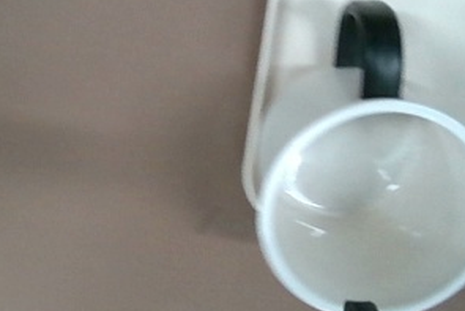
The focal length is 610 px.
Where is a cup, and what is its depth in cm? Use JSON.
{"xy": [379, 190], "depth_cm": 32.5}
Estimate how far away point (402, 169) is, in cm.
32.1
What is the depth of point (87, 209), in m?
0.337
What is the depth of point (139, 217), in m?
0.338
